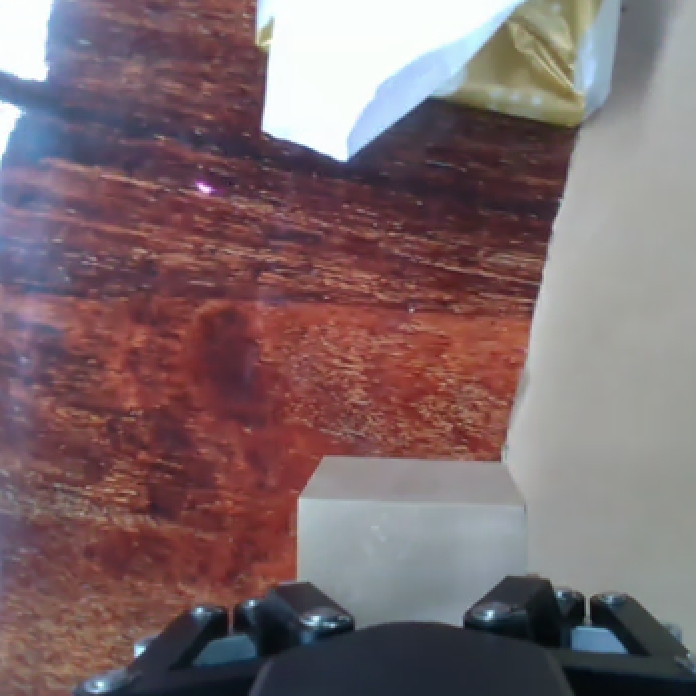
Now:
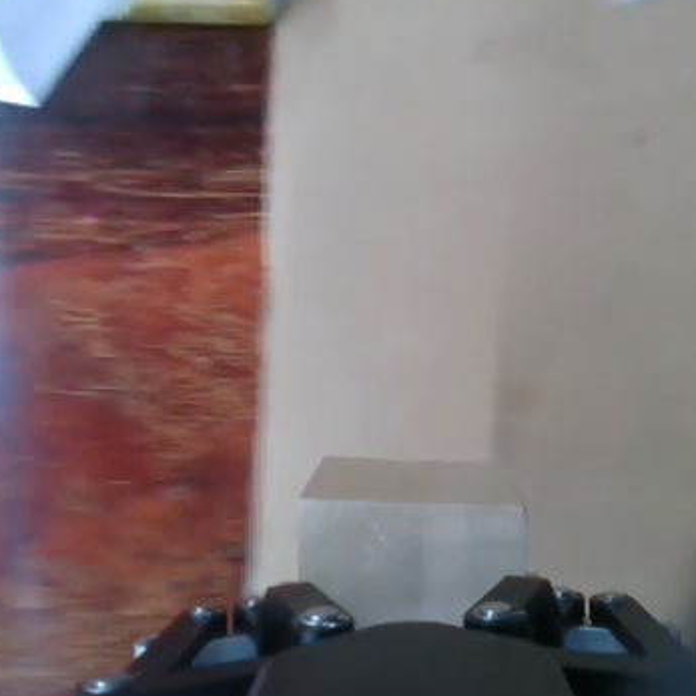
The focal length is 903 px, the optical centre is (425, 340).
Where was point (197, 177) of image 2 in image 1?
[475, 254]
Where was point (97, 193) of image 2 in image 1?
[382, 252]
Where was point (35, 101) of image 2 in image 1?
[346, 156]
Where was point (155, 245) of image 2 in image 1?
[425, 310]
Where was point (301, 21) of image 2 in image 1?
[607, 131]
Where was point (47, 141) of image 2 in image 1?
[346, 195]
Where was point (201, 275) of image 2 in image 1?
[460, 346]
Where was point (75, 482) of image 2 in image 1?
hidden
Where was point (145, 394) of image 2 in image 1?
[386, 444]
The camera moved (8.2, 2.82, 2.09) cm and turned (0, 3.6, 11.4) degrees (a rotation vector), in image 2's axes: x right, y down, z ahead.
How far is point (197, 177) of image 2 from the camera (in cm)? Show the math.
Same point in image 1: (475, 254)
Lens distortion: small
Corrected for the turn = (475, 254) rotated by (0, -3.6, -11.4) degrees = (401, 252)
Shift in x = 401 - 197 = 204 px
Pixels from centre = 401 - 425 = -24 px
Depth = (focal length · move right - pixels from centre · move ahead) / shift = (903 · 8.2 - (-24) · 2.09) / 204 = (7404.6 - (-50.16)) / 204 = 7454.76 / 204 = 36.5 cm
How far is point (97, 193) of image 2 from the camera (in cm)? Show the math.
Same point in image 1: (382, 252)
Lens distortion: small
Corrected for the turn = (382, 252) rotated by (0, -3.6, -11.4) degrees = (309, 267)
Shift in x = 309 - 97 = 212 px
Pixels from centre = 309 - 425 = -116 px
Depth = (focal length · move right - pixels from centre · move ahead) / shift = (903 · 8.2 - (-116) · 2.09) / 212 = (7404.6 - (-242.44)) / 212 = 7647.04 / 212 = 36.1 cm
